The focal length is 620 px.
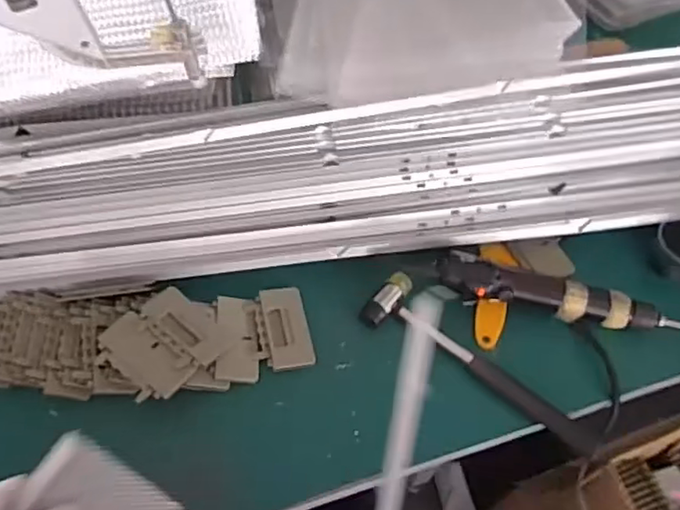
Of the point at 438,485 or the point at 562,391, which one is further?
the point at 438,485

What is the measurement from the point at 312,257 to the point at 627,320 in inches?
12.40

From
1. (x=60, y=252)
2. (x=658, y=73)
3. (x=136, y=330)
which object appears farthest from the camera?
(x=658, y=73)

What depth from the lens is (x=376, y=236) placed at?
645 millimetres

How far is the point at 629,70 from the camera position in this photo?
74.7 cm

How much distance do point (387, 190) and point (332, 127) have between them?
3.59 inches

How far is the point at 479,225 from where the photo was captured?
0.66 metres

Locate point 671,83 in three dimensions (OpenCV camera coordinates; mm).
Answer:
(396, -206, 749)

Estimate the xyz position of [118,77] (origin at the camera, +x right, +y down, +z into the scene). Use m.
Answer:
(-0.201, -0.161, 0.560)

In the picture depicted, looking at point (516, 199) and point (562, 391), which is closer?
point (562, 391)

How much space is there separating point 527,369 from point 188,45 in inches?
16.68

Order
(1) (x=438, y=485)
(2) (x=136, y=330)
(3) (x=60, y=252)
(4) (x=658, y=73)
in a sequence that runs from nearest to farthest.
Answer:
1. (2) (x=136, y=330)
2. (3) (x=60, y=252)
3. (4) (x=658, y=73)
4. (1) (x=438, y=485)

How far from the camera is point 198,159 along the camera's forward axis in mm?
651

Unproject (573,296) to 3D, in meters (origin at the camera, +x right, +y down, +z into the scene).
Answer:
(0.226, 0.040, 0.602)

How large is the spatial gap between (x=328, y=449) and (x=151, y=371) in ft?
0.56

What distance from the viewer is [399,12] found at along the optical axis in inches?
26.67

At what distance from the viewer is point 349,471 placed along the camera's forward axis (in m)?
0.54

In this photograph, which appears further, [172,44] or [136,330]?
[136,330]

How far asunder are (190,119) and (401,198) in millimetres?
236

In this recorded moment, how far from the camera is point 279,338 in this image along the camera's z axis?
596 millimetres

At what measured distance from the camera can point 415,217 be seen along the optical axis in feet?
2.14

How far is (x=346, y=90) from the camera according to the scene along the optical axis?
2.054 feet

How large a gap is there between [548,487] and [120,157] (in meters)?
0.62
